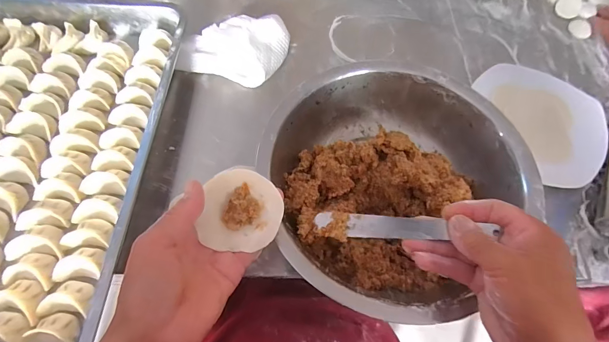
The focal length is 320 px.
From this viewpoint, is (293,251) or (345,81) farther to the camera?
(345,81)

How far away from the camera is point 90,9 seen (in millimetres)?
489

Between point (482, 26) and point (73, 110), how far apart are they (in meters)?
0.647

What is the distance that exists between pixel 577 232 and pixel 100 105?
63.6 cm

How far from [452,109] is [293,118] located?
0.195m

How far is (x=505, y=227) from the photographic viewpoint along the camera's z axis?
0.856ft

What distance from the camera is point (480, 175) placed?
388 millimetres

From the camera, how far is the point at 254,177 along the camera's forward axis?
0.946 ft

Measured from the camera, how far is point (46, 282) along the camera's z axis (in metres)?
0.340

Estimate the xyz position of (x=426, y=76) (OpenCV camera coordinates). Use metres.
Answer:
(0.147, -0.113, 0.390)

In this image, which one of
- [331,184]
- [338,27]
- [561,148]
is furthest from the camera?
[338,27]

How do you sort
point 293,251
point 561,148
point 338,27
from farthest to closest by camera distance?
point 338,27 > point 561,148 > point 293,251

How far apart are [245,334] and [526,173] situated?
351mm

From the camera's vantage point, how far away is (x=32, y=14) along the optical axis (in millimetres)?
499

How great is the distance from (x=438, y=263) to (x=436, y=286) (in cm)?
7.1

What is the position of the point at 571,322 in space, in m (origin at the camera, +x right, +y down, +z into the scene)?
(0.162, 0.092, 0.199)

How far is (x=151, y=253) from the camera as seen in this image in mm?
220

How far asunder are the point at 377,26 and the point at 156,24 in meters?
0.359

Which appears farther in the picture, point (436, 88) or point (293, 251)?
point (436, 88)

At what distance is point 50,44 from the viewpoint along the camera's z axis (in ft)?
1.576

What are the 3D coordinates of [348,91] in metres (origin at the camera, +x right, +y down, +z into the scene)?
(0.056, -0.100, 0.409)

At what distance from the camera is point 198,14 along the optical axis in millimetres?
536

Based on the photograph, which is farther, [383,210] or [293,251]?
[383,210]
